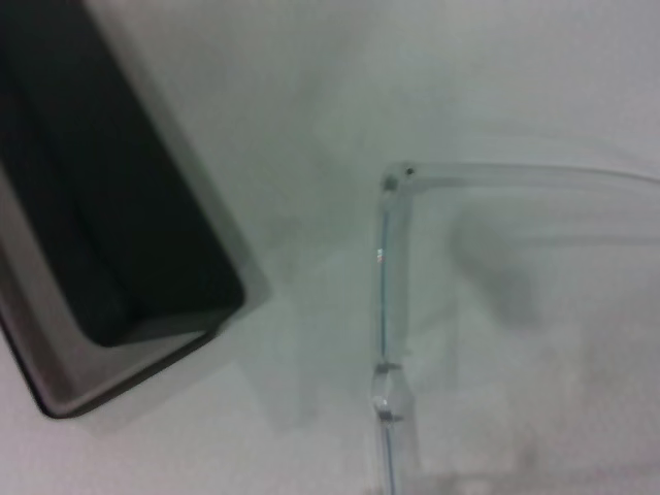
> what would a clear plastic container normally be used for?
it's normally used for holding or storing things while letting you see what's inside.
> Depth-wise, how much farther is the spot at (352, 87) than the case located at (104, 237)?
82 millimeters
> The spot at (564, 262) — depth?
226 millimeters
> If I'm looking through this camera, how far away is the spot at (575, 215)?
230 millimeters
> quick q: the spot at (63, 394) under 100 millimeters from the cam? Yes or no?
no
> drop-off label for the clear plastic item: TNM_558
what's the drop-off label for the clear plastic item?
TNM_558
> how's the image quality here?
it's a bit blurry and grainy, with dull, soft lighting.
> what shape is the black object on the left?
it's a long rectangular block shape with slightly rounded corners.
